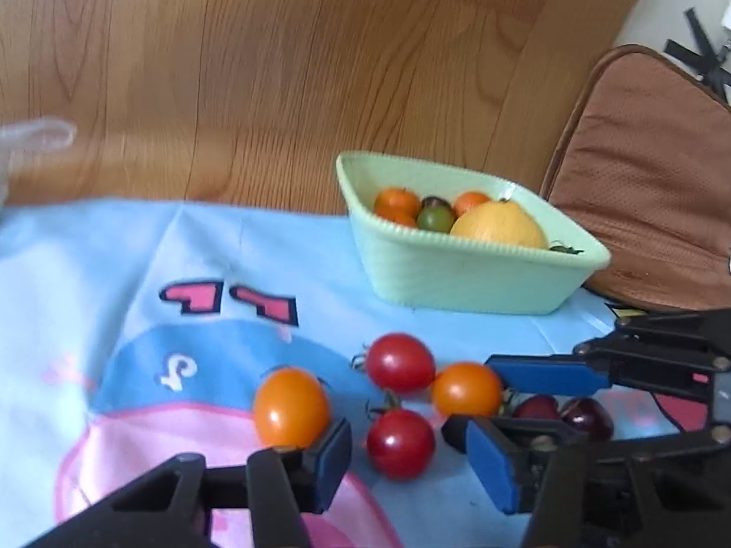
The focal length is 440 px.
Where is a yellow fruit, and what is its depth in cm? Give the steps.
Position in the image: (502, 222)
Edge pixels: (460, 216), (539, 227)
Span in pixels = √((539 − 460)² + (227 − 216)²) = 80 px
Real span ≈ 5.0 cm
Depth = focal length × real span ÷ span in pixels = 440 × 5.0 ÷ 80 = 27.5 cm
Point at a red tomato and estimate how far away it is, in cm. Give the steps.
Position in the image: (400, 440)
Edge pixels: (377, 468), (426, 419)
Span in pixels = √((426 − 377)² + (468 − 419)²) = 69 px
Real span ≈ 2.5 cm
Depth = focal length × real span ÷ span in pixels = 440 × 2.5 ÷ 69 = 15.9 cm
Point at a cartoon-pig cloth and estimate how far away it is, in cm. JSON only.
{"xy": [105, 339], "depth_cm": 16.9}
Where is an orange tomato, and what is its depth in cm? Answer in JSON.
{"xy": [292, 408], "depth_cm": 14.4}
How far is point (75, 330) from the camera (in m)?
0.165
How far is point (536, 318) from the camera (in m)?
0.282
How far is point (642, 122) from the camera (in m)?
0.379
